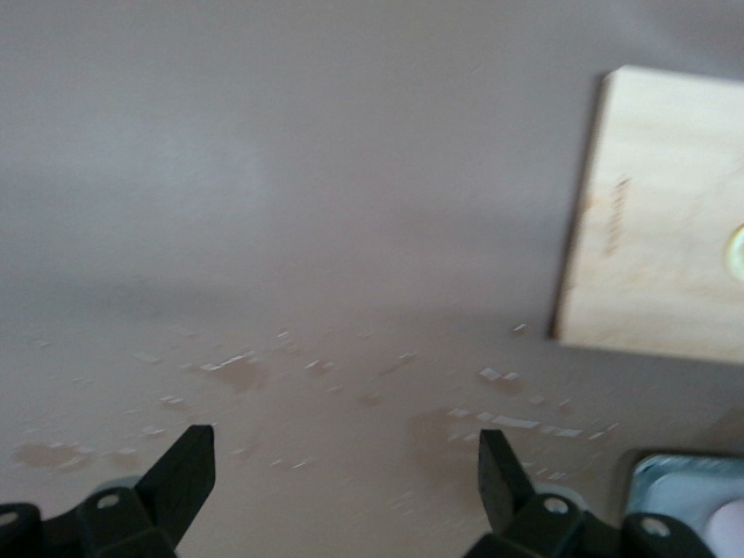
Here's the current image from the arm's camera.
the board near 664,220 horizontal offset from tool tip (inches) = right: 10.3
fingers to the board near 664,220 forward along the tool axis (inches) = 9.3
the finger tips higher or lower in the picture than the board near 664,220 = lower
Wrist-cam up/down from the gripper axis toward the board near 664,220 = up
